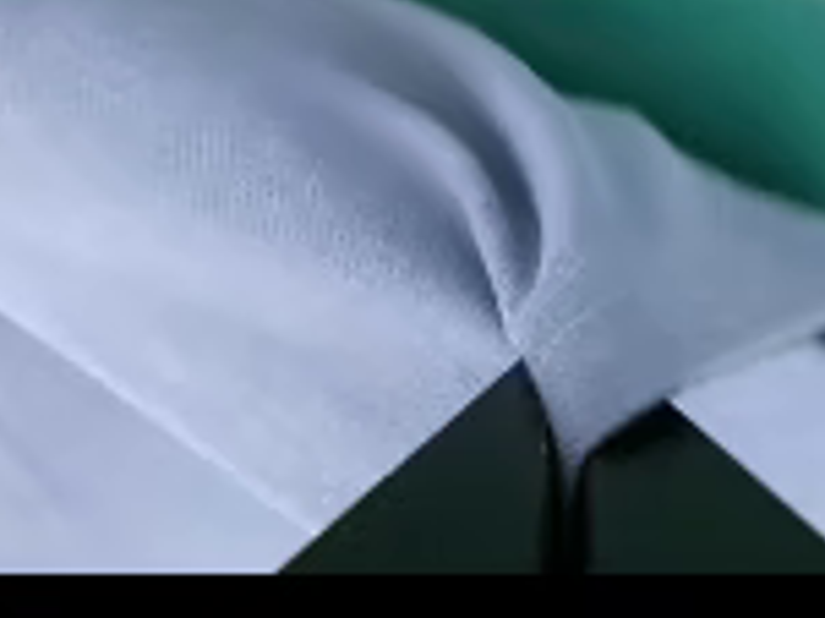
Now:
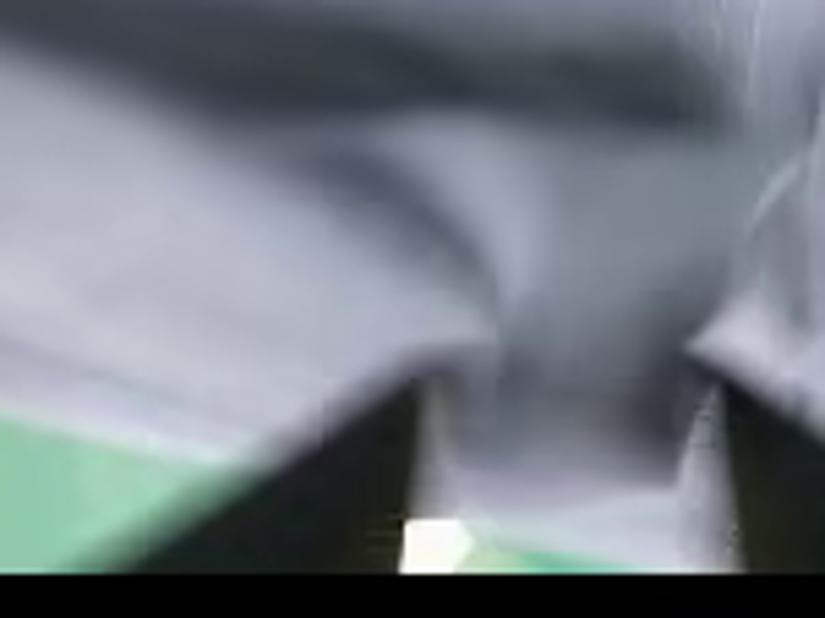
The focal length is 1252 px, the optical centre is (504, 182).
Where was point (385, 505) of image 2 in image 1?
on the gripper
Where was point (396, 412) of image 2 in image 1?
on the gripper
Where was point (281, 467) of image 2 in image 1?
on the gripper
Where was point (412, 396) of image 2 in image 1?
on the gripper
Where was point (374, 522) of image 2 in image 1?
on the gripper
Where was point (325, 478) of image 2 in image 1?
on the gripper
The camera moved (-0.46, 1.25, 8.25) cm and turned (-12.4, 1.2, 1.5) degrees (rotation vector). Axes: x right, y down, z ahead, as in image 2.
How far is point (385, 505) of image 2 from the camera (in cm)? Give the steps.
Same point in image 1: it moves with the camera, so can't triangulate
Depth by eye ≈ 12.0 cm
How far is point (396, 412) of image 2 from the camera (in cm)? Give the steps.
Same point in image 1: it moves with the camera, so can't triangulate
Depth by eye ≈ 14.1 cm
